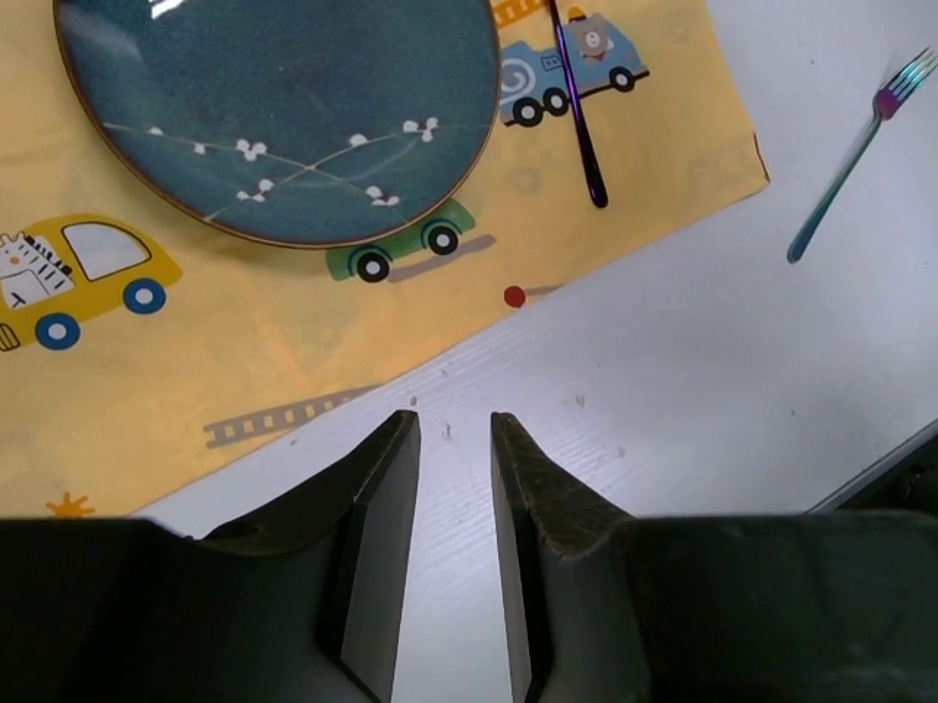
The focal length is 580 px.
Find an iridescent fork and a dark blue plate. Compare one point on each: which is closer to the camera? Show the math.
Iridescent fork: pixel (906, 81), depth ~ 46.0 cm
Dark blue plate: pixel (298, 123), depth ~ 30.4 cm
Comparison: 30.4 < 46.0
Closer: dark blue plate
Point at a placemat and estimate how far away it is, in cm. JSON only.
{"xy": [167, 343], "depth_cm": 28.8}
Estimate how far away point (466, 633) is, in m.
0.34
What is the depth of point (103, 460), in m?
0.28
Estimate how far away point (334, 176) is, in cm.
30.6
